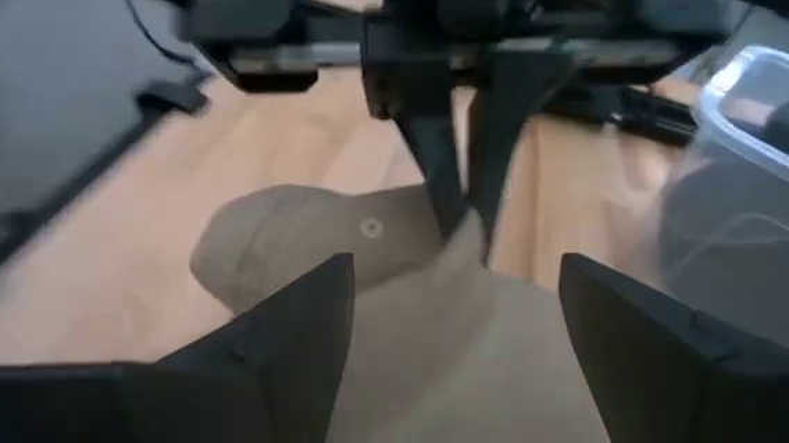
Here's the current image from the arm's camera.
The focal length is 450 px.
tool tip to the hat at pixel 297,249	8 centimetres
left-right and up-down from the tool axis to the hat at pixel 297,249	left: 6 centimetres / down: 2 centimetres
